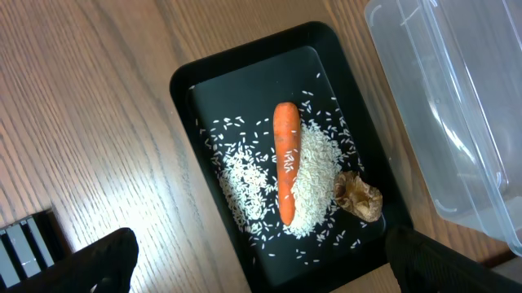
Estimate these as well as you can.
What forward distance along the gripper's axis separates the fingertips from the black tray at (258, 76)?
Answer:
About 247 mm.
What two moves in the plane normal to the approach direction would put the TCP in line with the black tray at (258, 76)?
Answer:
It needs 6 mm to the left and 9 mm up.
